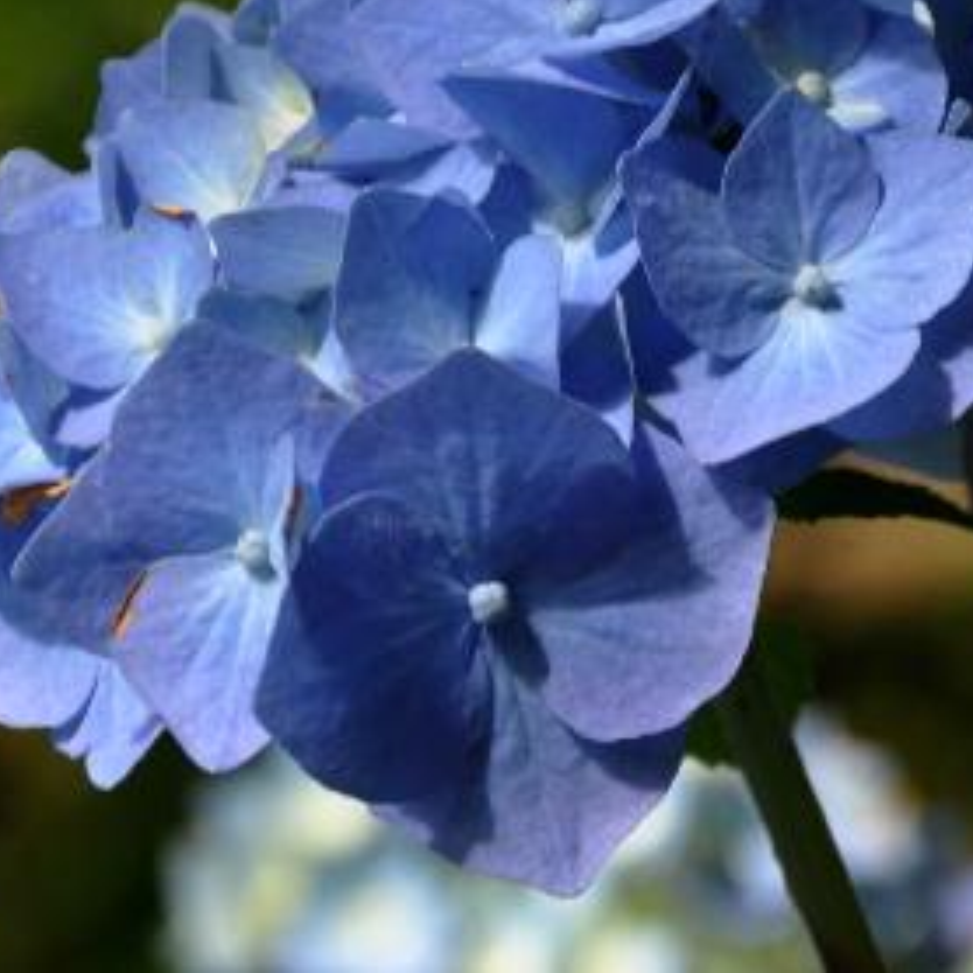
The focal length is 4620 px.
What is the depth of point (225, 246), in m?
0.47
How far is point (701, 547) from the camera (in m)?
0.46
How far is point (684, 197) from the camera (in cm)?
46.5
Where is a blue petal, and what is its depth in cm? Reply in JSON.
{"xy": [656, 603], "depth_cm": 46.3}
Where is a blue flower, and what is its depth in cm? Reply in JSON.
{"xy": [512, 621], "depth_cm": 46.6}
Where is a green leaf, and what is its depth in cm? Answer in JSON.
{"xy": [880, 502], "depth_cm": 50.0}
